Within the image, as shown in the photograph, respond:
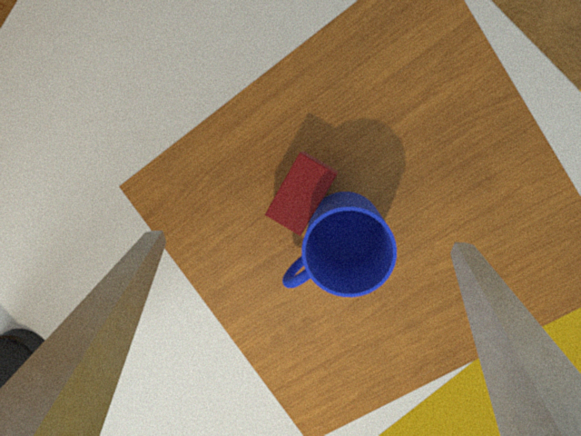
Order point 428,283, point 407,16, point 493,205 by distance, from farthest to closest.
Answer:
point 428,283
point 493,205
point 407,16

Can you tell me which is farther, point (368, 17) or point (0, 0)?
point (0, 0)

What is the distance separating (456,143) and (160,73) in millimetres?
324

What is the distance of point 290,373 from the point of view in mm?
443

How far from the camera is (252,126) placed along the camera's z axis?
390 mm

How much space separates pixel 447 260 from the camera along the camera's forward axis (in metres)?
0.393

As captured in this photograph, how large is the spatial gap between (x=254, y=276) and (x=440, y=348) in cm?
23.1

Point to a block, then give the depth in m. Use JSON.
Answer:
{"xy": [301, 193], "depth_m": 0.341}

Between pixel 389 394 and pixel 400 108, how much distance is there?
13.07 inches

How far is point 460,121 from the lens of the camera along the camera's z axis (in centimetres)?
36.4

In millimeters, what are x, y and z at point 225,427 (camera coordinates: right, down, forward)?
(-85, 274, 470)

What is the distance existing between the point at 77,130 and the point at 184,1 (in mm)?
189

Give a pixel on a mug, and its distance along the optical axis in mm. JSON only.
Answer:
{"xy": [345, 248], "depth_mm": 400}

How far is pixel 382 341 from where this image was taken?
42.1cm

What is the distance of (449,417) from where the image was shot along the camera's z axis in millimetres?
1242

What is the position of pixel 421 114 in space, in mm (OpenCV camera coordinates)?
(135, -106, 368)

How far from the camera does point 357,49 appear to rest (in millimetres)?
363

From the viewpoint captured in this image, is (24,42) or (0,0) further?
(0,0)

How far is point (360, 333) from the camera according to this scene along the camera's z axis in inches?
16.61
